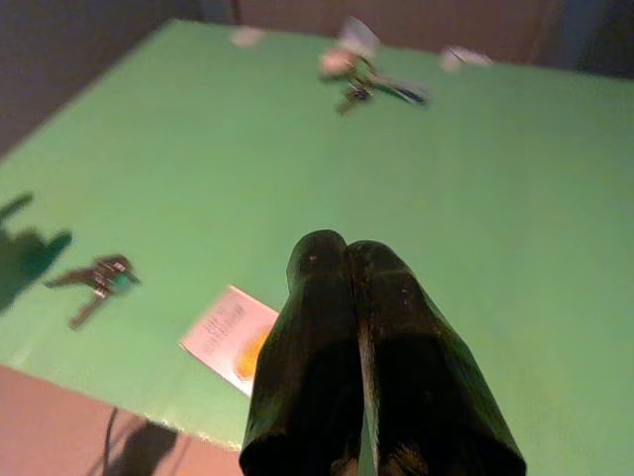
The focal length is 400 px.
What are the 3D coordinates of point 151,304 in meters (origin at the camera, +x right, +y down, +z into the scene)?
(-0.114, 0.049, 0.276)

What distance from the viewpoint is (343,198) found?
33.2cm

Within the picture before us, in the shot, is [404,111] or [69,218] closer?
[69,218]

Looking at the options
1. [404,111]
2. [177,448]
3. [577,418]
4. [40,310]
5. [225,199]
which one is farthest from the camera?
[177,448]

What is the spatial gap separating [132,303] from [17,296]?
0.276 ft

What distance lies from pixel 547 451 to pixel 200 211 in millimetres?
281

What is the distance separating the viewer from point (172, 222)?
320mm

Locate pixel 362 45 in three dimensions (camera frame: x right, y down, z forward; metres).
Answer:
(0.055, -0.228, 0.481)

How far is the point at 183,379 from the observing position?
24.5 centimetres

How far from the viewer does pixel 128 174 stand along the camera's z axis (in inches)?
14.07

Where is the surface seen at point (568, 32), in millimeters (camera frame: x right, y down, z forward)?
(597, -479, 943)

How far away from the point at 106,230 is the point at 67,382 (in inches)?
4.67

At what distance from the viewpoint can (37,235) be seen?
315 millimetres

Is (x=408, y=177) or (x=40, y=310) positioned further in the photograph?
(x=408, y=177)

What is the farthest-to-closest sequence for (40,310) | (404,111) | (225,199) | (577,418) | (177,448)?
(177,448), (404,111), (225,199), (40,310), (577,418)

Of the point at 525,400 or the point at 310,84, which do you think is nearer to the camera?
the point at 525,400

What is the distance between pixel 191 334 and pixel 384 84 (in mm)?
317

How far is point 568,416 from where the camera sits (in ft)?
0.745

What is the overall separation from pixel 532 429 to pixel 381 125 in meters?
0.280

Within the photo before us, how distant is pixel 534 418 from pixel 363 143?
0.255m

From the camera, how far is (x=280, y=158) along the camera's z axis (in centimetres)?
36.5

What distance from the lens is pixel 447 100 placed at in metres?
0.416

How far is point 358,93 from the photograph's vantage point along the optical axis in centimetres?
42.0
